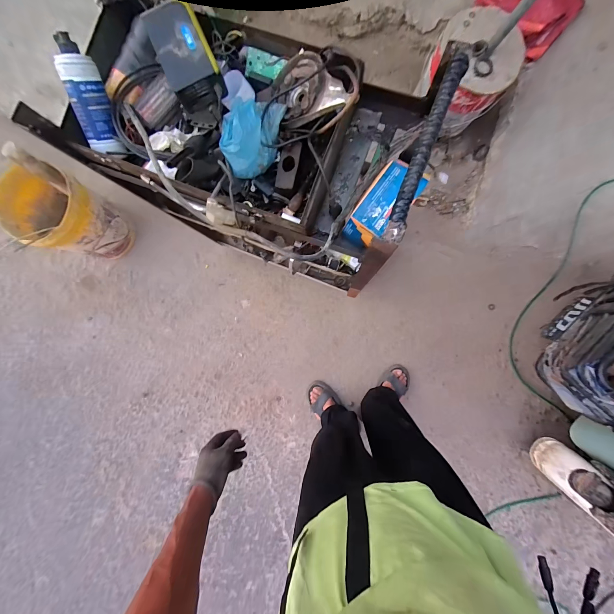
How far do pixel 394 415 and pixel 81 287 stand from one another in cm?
161.6

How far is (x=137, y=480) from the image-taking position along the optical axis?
1336 mm

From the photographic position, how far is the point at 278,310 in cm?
130.5

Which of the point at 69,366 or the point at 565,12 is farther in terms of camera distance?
the point at 69,366

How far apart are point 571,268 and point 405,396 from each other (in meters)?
0.878

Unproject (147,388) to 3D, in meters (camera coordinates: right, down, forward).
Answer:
(-0.773, 0.395, 1.351)

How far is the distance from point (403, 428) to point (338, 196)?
740mm

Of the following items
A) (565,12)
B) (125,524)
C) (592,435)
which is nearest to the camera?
(592,435)

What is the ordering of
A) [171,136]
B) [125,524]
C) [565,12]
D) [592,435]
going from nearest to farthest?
[171,136]
[592,435]
[565,12]
[125,524]

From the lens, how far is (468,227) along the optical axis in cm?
123.8

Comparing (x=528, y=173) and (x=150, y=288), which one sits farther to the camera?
(x=150, y=288)

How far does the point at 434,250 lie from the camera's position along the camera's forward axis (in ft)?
4.005

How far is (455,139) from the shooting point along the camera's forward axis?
122.2 centimetres

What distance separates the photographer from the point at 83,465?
1377 millimetres

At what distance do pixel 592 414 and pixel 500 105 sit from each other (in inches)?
47.56

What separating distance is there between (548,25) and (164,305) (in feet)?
6.344

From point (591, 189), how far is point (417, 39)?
0.964 m

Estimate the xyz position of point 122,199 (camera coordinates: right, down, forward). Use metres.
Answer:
(-0.865, -0.504, 1.309)

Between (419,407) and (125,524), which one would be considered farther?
(125,524)

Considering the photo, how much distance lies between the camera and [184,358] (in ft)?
4.432

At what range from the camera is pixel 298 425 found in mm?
1263

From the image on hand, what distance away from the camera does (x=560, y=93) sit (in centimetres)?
109.6

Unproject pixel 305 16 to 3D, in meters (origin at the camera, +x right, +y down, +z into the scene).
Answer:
(-0.008, -1.339, 1.289)
